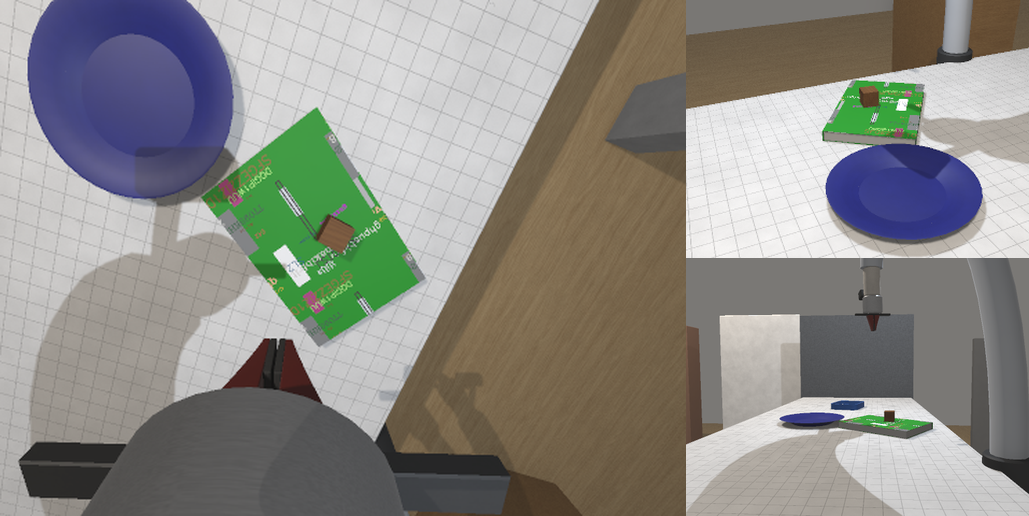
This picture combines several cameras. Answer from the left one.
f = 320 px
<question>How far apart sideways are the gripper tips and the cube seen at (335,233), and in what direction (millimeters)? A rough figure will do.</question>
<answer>I'd say 39 millimeters right.</answer>
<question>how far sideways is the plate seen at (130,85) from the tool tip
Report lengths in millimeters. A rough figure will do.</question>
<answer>179 millimeters left, roughly.</answer>
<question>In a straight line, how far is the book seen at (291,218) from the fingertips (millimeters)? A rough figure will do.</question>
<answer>Estimated at 265 millimeters.</answer>
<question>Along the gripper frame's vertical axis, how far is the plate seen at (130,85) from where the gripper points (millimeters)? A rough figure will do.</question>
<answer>I'd say 146 millimeters up.</answer>
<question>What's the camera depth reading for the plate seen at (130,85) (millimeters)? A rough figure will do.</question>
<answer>It's roughly 343 millimeters from the lens.</answer>
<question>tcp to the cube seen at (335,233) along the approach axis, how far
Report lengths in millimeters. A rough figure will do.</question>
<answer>237 millimeters more.</answer>
